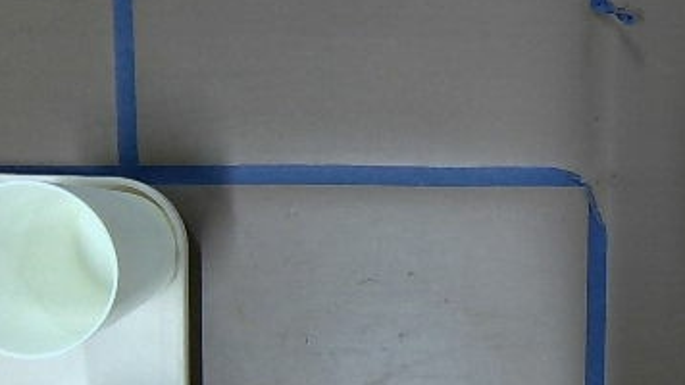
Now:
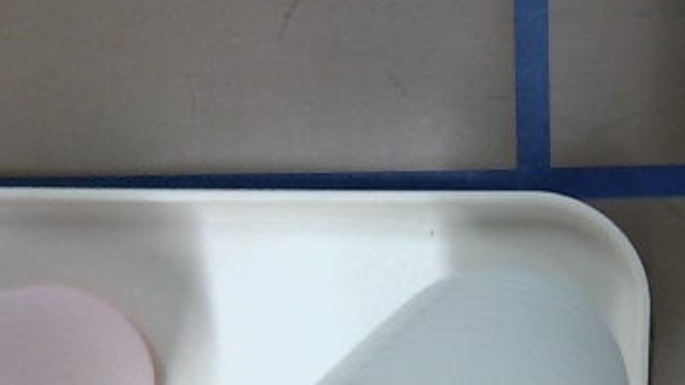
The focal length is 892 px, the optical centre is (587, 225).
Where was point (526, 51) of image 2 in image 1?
[122, 97]
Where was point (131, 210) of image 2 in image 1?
out of view
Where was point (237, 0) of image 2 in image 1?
out of view
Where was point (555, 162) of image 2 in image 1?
[140, 162]
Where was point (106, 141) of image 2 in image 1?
out of view
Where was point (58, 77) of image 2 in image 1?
out of view
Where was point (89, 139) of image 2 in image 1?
out of view
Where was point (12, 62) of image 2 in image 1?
out of view
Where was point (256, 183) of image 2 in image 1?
out of view
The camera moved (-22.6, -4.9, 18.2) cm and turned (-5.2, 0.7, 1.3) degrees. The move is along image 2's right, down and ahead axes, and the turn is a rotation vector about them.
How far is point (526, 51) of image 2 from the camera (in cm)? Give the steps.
Same point in image 1: (122, 97)
Lens distortion: small
Without the rotation = (122, 97) rotated by (5.2, -0.7, -1.3) degrees = (96, 23)
Disparity in x = 96 - 526 = -430 px
Pixels from centre = 96 - 587 = -491 px
Depth = (focal length × move right - pixels from centre × move ahead) / disparity = (892 × (-22.6) - (-491) × 18.2) / (-430) = (-20159.2 - (-8936.2)) / (-430) = -11223 / (-430) = 26.1 cm
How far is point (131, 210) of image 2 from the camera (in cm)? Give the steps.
Same point in image 1: out of view, so can't triangulate
Depth by eye ≈ 26.6 cm
